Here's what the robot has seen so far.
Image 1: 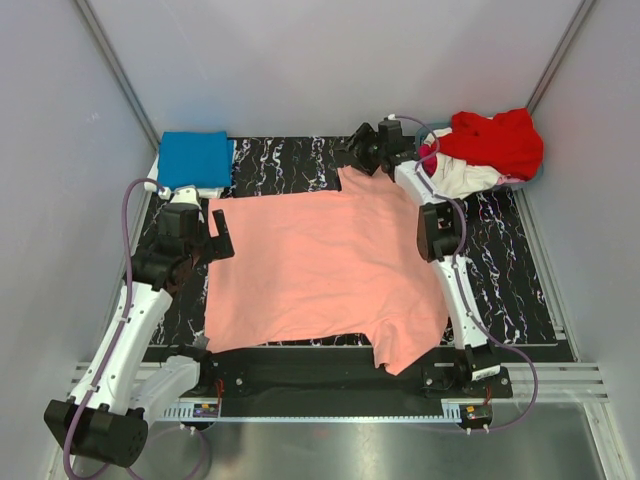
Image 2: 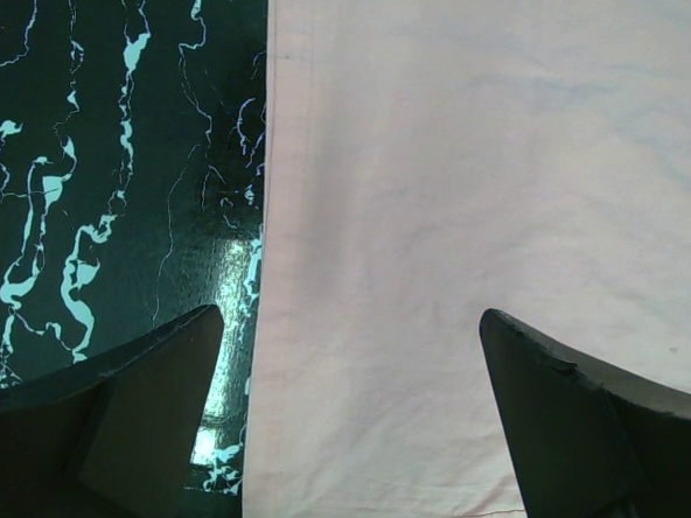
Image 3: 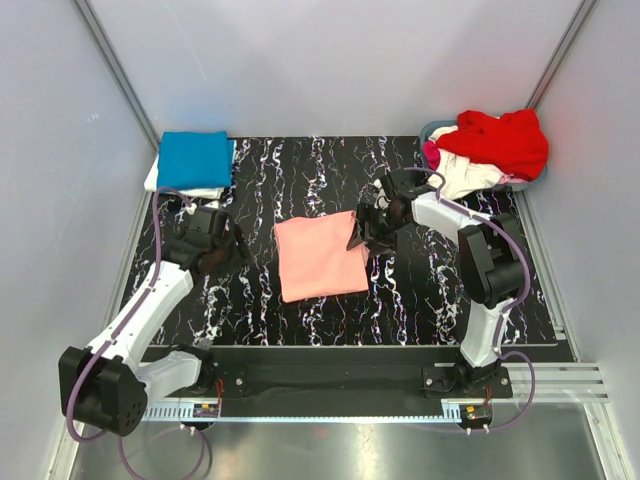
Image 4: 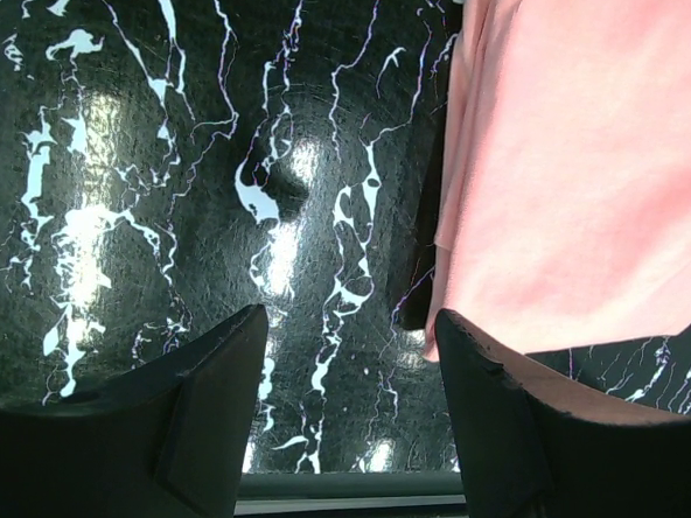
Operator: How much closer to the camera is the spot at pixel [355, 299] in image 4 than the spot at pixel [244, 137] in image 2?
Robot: 4.6 centimetres
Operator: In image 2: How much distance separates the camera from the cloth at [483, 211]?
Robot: 33.2 centimetres
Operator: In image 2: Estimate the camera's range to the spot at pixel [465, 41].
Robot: 32.6 centimetres
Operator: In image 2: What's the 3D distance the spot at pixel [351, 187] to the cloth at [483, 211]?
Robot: 9.9 centimetres
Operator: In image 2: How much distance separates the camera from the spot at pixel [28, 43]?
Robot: 30.9 centimetres
